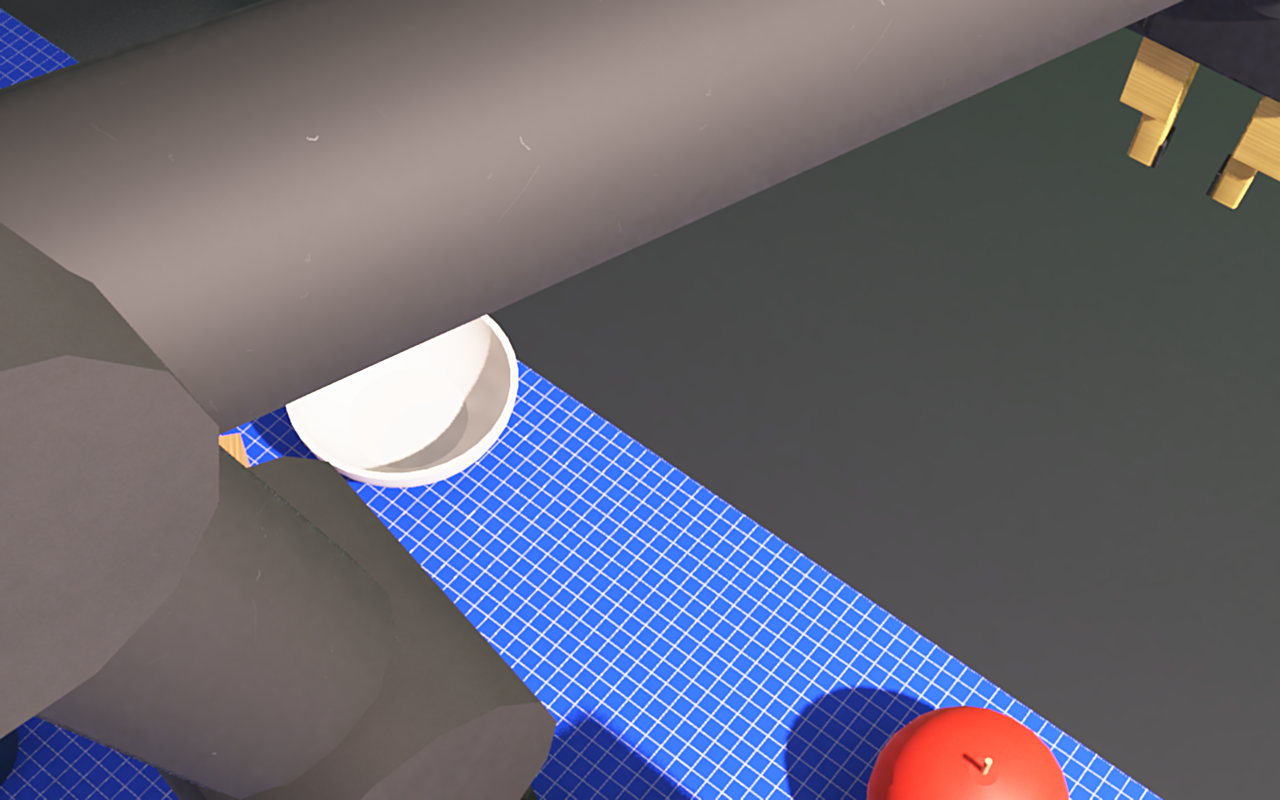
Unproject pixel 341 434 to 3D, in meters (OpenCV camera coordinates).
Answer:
(-0.142, 0.016, 0.826)

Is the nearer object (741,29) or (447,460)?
(741,29)

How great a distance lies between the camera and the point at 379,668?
507 millimetres

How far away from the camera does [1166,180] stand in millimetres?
1753

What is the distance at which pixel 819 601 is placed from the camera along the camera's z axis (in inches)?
31.01

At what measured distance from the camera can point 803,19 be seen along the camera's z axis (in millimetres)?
392

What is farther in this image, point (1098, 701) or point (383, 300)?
point (1098, 701)

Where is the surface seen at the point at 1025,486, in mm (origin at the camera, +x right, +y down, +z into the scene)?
(342, 77, 1547)

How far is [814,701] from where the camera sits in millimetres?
760

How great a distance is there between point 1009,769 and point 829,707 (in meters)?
0.109

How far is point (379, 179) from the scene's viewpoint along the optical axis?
344mm

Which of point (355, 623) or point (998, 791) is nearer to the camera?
point (355, 623)

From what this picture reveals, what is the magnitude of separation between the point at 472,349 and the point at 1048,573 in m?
0.804

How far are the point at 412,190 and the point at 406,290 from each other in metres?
0.021

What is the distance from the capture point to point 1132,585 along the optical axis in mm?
1493

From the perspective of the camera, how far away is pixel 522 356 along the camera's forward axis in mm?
1617

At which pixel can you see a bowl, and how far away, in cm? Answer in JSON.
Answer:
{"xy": [415, 410], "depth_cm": 83.7}

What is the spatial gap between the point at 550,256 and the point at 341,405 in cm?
47.5
